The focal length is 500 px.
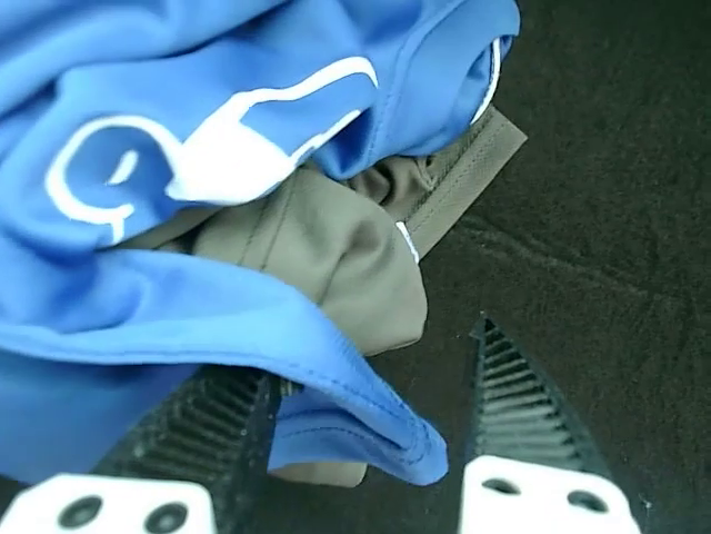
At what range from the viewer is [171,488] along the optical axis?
74 mm

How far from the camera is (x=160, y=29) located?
0.418ft

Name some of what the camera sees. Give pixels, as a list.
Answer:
- grey-brown shirt (332, 245)

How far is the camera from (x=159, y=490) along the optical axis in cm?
7.4

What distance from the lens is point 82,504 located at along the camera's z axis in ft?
0.236

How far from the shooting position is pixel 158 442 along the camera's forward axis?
0.286 feet

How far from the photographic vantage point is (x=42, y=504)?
0.070m

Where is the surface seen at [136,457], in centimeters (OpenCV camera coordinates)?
(-3.6, 3.2, 8.3)

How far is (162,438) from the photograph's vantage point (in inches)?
3.46

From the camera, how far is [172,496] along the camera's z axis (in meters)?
0.073
